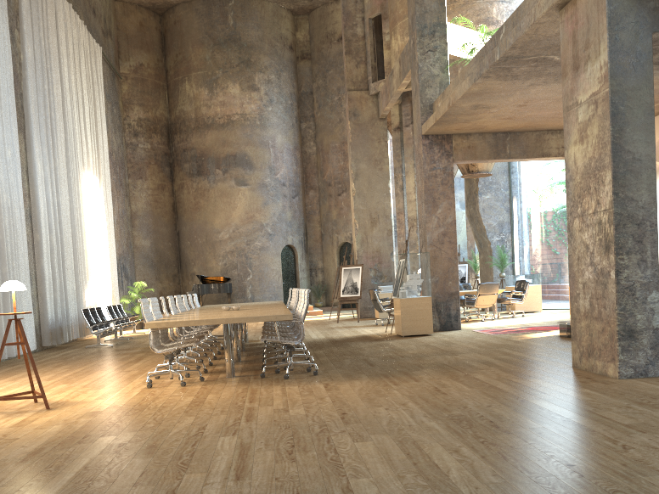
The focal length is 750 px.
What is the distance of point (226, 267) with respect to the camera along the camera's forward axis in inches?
1094

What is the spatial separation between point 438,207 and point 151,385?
26.0ft

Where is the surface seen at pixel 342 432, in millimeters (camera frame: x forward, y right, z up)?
(5271, 93, -1335)

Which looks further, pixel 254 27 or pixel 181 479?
pixel 254 27

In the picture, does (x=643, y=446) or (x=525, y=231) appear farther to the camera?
(x=525, y=231)

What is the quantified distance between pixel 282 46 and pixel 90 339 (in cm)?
1473

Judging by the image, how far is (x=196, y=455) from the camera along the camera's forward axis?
482 cm

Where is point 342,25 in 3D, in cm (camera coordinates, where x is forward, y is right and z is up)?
(2210, 39, 626)

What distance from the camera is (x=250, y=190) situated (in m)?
28.0

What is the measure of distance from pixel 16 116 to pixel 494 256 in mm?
12790

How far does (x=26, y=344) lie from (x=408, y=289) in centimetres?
1916

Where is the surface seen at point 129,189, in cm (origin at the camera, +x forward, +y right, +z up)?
(2783, -725, 203)

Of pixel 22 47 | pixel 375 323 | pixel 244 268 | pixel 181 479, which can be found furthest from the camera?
pixel 244 268

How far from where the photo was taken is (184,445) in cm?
517

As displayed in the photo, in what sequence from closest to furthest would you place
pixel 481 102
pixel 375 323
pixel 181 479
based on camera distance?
pixel 181 479 → pixel 481 102 → pixel 375 323

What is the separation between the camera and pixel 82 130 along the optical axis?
68.0 feet

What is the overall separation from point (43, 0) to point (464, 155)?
405 inches

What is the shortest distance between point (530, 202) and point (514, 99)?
35.9 feet

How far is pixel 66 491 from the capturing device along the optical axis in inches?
162

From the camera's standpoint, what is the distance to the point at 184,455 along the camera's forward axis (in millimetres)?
4844

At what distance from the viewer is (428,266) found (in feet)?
166

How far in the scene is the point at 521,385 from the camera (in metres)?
6.95

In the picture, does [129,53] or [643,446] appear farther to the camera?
[129,53]
